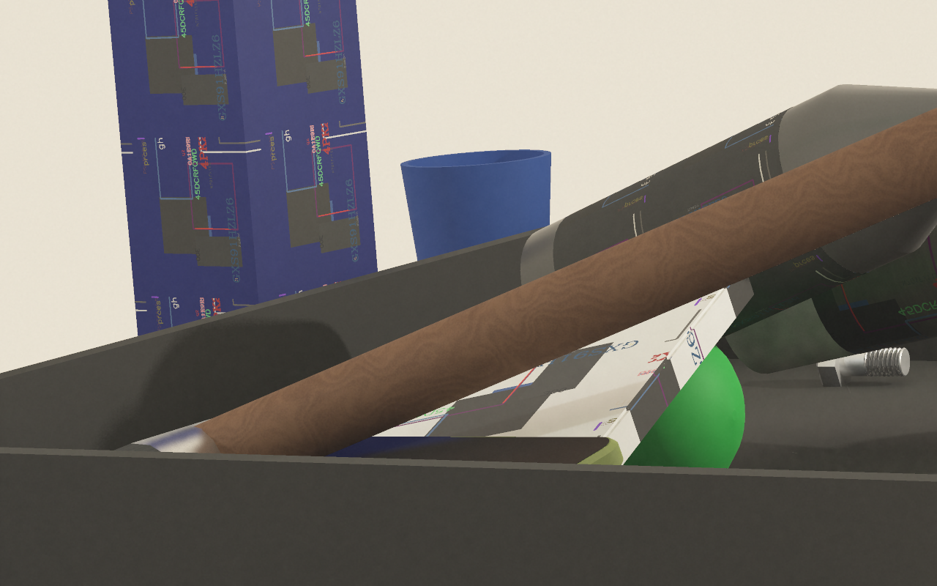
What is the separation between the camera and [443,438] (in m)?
1.077

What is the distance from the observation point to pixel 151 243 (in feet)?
4.453

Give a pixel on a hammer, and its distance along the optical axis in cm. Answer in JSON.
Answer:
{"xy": [581, 302], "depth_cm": 106.1}

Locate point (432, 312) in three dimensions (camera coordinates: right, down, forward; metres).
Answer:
(-0.014, 0.008, 1.384)

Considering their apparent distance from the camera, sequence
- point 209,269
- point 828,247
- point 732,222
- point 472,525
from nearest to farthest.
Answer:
point 472,525 → point 732,222 → point 828,247 → point 209,269

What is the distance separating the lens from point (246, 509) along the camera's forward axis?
966mm

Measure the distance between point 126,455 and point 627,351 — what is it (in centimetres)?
21.2

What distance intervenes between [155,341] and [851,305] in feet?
0.835

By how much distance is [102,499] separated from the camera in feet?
3.252

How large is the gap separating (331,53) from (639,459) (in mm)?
245

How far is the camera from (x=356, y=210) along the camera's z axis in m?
1.369

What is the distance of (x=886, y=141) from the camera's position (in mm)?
1039

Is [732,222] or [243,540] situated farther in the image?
[732,222]

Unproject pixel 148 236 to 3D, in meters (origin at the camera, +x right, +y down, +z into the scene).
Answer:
(-0.122, -0.021, 1.358)

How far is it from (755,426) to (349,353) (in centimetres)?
16.5

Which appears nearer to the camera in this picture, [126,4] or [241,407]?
[241,407]

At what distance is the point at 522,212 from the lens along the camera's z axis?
59.08 inches

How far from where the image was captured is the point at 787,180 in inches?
41.27
